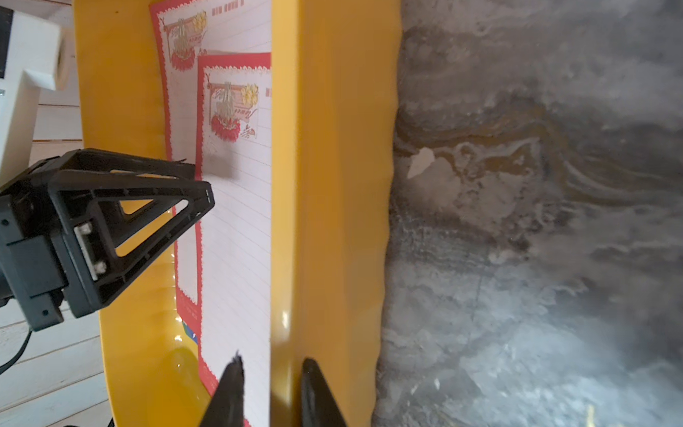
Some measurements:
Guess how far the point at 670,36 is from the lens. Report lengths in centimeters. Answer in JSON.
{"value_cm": 9.0}
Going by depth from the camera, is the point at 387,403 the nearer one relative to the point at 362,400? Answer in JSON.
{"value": false}
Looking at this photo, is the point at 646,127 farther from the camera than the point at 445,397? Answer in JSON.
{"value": false}
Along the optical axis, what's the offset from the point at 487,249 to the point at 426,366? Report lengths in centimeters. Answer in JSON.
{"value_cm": 2.3}
